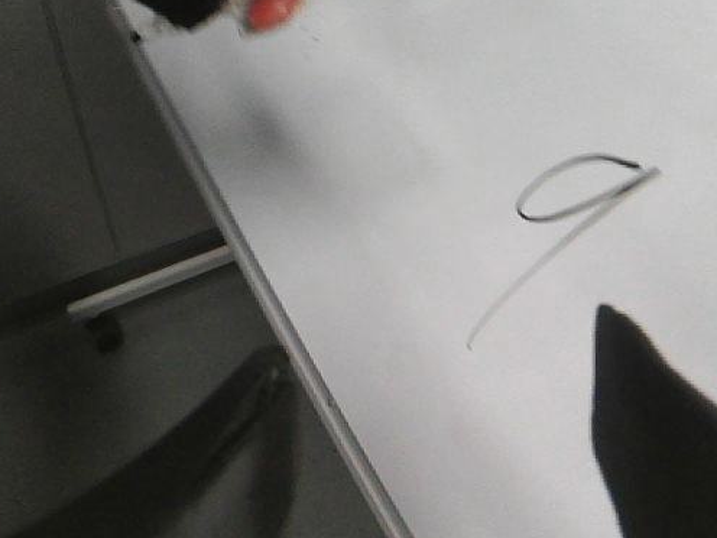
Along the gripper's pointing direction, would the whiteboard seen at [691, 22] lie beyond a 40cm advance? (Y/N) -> N
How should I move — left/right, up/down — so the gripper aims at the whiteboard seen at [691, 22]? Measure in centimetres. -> Adjust 11.5cm to the right and 3.0cm up.
